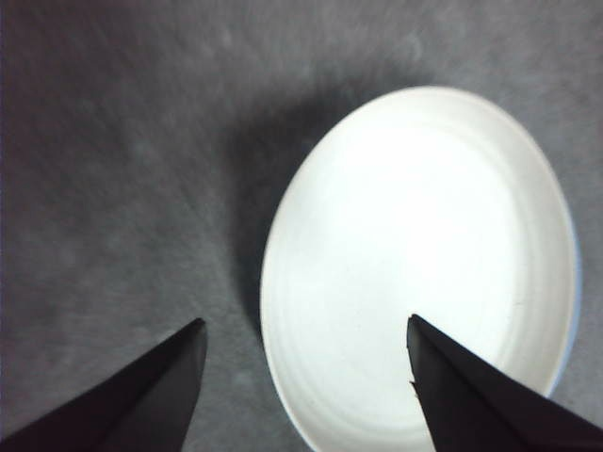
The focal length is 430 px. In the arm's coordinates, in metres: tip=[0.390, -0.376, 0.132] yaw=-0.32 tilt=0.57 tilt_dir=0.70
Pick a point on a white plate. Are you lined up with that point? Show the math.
White plate: at (426, 209)
Going straight down, the gripper lands at: (257, 311)
Error right in the image ≈ 0.106 m
Error up in the image ≈ 0.055 m
Image right, in the arm's axes = (cos(yaw), sin(yaw)) = (cos(-0.32), sin(-0.32)) = (0.949, -0.315)
Image up, in the arm's axes = (-sin(yaw), cos(yaw)) = (0.315, 0.949)
Move = error right × image right + error up × image up = 0.106 × (0.949, -0.315) + 0.055 × (0.315, 0.949) = (0.118, 0.019) m
New position = tip + move = (0.390, -0.376) + (0.118, 0.019) = (0.508, -0.357) m
Distance to move = √(0.118² + 0.019²) = 0.120 m
Lined up (within 0.02 m)? 0.120 ≥ 0.02, so no
